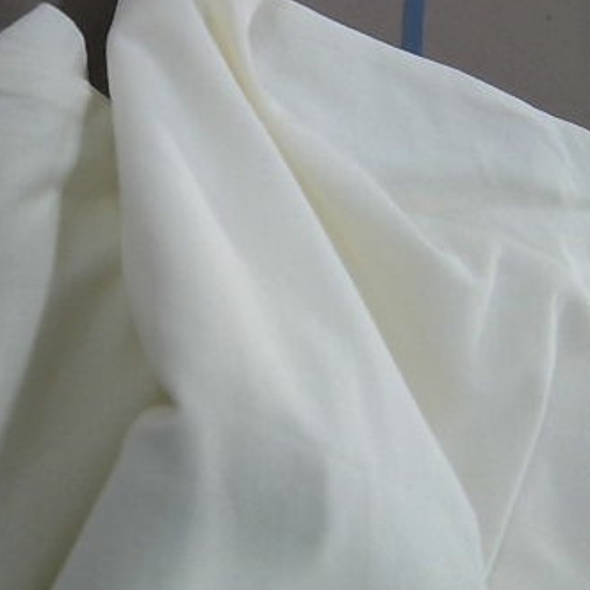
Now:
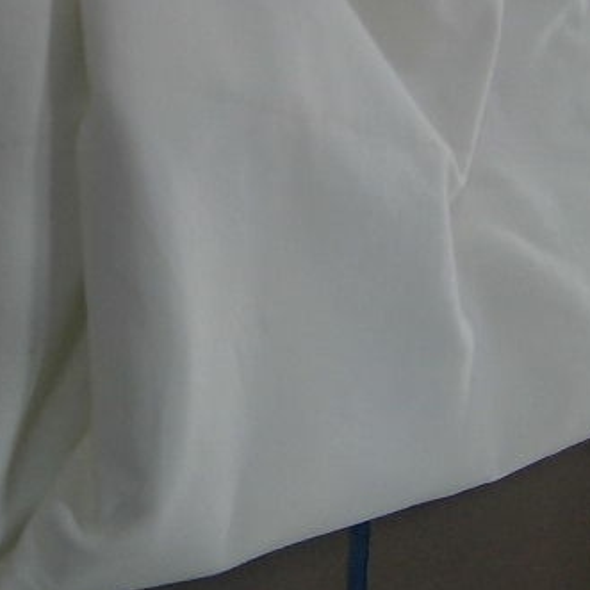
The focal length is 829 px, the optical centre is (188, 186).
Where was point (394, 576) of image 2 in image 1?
out of view
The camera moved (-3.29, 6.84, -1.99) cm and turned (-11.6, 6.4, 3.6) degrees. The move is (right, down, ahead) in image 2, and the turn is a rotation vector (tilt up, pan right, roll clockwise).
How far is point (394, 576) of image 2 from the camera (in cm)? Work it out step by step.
Same point in image 1: out of view, so can't triangulate
Estimated depth ≈ 27.7 cm
